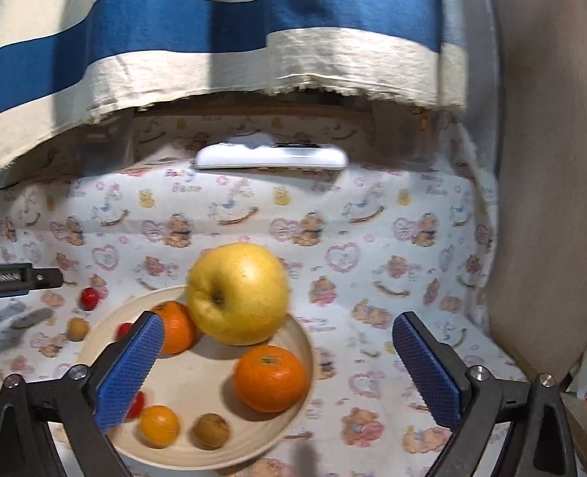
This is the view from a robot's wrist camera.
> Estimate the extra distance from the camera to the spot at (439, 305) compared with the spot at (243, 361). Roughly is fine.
approximately 0.14 m
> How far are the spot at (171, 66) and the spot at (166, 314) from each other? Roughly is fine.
approximately 0.21 m
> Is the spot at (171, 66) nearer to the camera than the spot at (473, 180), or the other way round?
the spot at (171, 66)
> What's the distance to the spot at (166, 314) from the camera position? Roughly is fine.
approximately 0.20 m
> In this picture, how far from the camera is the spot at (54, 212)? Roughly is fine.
approximately 0.23 m
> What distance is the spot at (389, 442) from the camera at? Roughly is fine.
approximately 0.15 m
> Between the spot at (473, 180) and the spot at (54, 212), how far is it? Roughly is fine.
approximately 0.50 m
